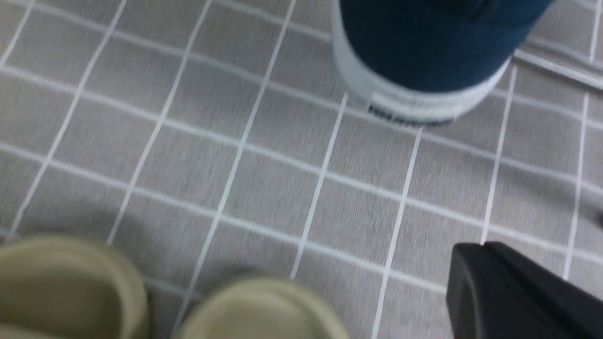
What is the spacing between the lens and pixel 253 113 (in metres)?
0.266

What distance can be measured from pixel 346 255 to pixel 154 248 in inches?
4.31

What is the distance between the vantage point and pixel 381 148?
10.27 inches

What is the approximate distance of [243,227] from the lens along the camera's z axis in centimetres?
24.8

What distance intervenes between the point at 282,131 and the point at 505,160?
137mm

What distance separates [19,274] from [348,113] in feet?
0.651

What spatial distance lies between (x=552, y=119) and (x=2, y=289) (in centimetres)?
32.3

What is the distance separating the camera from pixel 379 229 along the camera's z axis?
24.8 centimetres

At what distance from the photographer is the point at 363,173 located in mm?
257

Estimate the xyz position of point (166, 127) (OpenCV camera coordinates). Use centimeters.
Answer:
(-8.9, -3.1, 26.3)

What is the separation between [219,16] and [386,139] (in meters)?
0.135

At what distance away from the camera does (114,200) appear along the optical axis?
0.251m

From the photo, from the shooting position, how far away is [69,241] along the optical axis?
8.48 inches

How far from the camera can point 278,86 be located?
269mm

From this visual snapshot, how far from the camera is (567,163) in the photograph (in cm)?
26.1

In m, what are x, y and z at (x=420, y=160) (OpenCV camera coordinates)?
(0.067, -0.010, 0.259)

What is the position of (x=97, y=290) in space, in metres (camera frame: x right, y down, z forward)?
(-0.108, 0.058, 0.218)

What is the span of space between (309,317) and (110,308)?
0.100 meters
